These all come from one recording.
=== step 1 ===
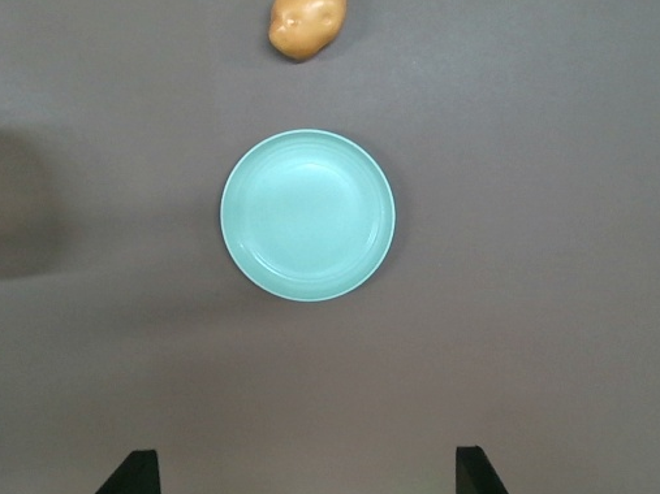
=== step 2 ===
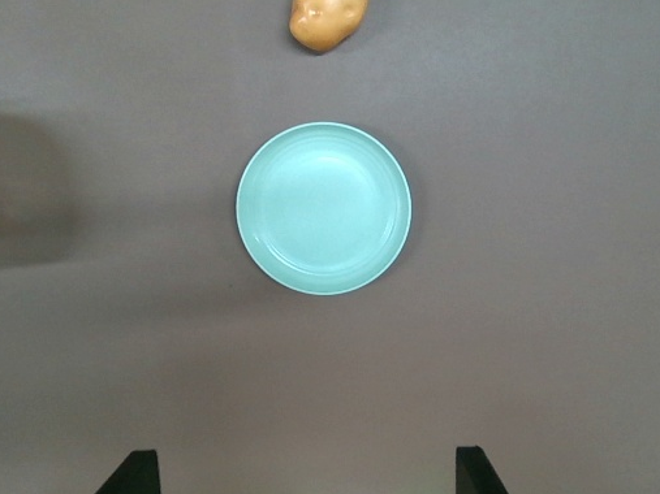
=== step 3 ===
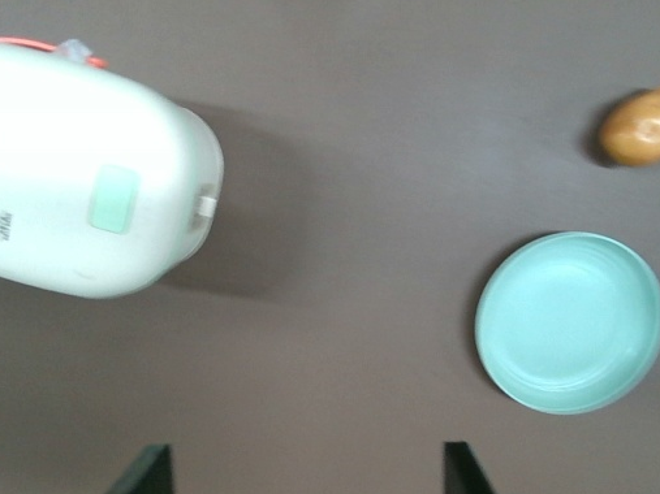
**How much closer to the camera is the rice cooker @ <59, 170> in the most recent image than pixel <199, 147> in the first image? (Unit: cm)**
24.0 cm

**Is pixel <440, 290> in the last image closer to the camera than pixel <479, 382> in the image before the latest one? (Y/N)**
Y

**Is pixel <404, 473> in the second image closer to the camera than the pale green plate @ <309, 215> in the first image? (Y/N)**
N

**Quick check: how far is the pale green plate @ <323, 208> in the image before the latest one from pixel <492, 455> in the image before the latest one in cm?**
41.7 cm

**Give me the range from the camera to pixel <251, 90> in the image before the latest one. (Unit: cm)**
56.3 cm

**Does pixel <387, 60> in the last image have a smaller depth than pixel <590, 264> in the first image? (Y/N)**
Y

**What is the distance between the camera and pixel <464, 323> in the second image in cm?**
62.6 cm

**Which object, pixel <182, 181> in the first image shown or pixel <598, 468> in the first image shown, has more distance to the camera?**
pixel <598, 468> in the first image shown

